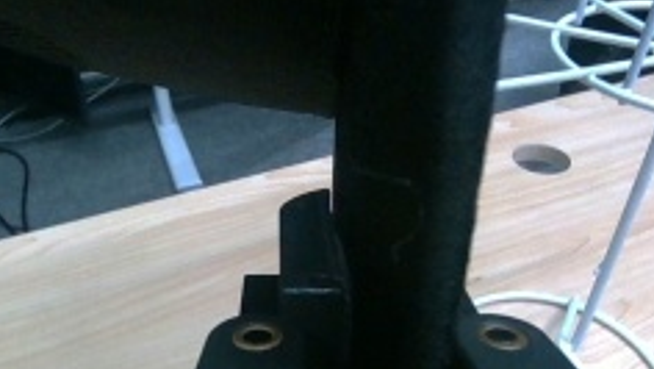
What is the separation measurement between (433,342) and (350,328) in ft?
0.058

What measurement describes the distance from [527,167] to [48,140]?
154.8 cm

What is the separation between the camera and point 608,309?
0.401 m

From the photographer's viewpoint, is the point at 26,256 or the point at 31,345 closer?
the point at 31,345

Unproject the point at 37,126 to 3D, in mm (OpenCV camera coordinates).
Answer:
(-879, -177, 1783)

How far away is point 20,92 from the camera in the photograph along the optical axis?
1.795 m

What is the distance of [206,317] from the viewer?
1.294ft

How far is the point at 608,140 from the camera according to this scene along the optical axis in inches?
22.68

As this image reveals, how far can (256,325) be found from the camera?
77 mm

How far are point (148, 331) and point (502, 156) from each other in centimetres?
34.6

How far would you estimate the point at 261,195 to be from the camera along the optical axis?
0.506m

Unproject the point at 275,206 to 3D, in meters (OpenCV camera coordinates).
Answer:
(-0.043, 0.019, 0.494)

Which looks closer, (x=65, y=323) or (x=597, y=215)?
(x=65, y=323)

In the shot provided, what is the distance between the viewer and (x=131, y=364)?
0.361 meters

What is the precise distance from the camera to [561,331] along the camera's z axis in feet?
1.263

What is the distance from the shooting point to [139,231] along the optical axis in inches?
18.40

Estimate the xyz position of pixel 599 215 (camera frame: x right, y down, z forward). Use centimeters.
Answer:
(21.3, 2.5, 48.4)

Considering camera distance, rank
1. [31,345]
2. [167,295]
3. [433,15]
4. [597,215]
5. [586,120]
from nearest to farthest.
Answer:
1. [433,15]
2. [31,345]
3. [167,295]
4. [597,215]
5. [586,120]

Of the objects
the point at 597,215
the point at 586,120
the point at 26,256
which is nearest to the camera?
the point at 26,256

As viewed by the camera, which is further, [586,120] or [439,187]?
[586,120]

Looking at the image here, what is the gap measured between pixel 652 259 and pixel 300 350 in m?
0.439

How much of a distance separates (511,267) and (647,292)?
8.8 cm

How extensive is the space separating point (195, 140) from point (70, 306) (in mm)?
1351
